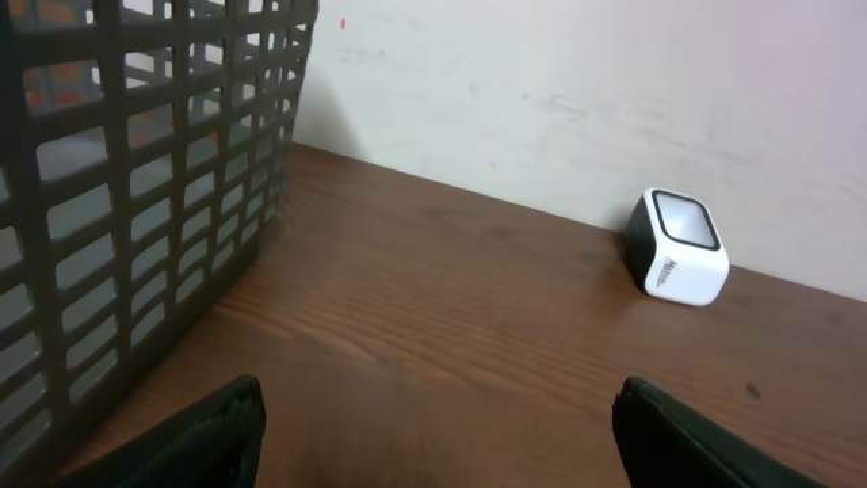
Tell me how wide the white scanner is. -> 12.1 centimetres
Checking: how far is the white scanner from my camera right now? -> 47.6 centimetres
